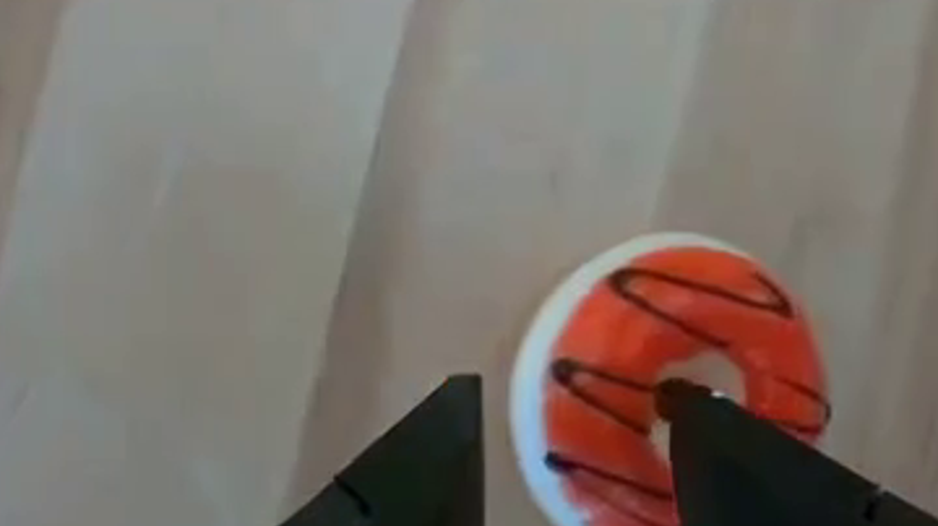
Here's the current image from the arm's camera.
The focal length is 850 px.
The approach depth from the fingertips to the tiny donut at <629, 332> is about 0.9 in.
